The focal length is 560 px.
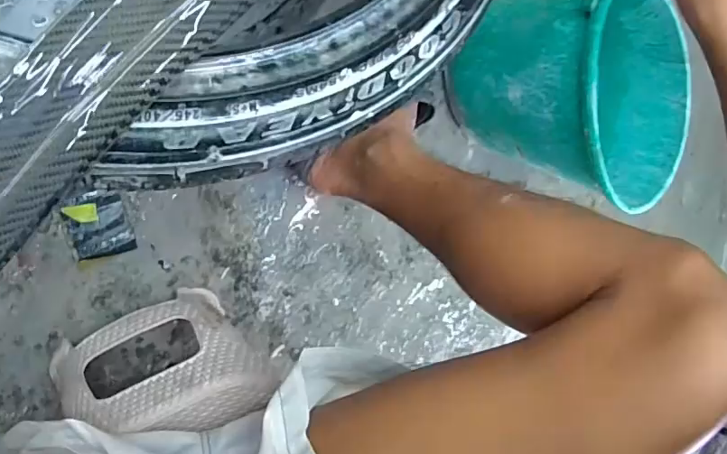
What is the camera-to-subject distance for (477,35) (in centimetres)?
63.8

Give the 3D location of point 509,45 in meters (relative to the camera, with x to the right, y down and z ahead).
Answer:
(0.179, -0.207, 0.611)

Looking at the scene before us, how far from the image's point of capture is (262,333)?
0.677 m

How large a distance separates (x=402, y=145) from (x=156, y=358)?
14.51 inches

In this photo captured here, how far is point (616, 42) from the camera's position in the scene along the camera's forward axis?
68.2 cm

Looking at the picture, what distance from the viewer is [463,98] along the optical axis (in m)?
0.712

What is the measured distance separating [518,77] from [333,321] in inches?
15.29

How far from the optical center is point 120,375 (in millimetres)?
584

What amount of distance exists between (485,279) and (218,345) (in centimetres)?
25.8

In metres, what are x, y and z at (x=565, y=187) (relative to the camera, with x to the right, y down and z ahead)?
(0.373, -0.074, 0.963)

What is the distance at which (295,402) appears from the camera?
0.415 m

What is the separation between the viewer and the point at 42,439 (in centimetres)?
39.2

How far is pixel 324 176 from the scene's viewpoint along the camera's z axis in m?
0.592

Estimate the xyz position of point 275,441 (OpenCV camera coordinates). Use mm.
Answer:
(-61, 163, 397)

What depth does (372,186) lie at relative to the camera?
55.6cm
